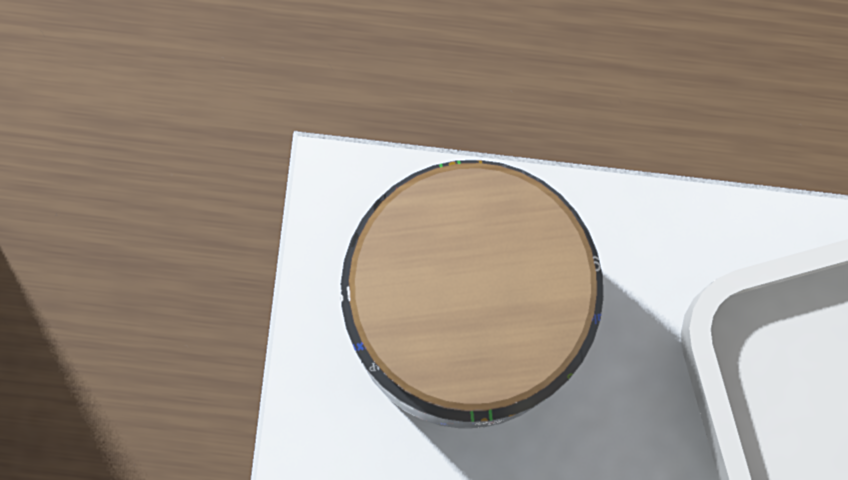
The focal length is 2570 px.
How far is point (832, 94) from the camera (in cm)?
177.9
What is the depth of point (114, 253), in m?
1.769
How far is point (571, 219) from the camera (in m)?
0.851
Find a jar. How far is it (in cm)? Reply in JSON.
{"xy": [471, 292], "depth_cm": 84.8}
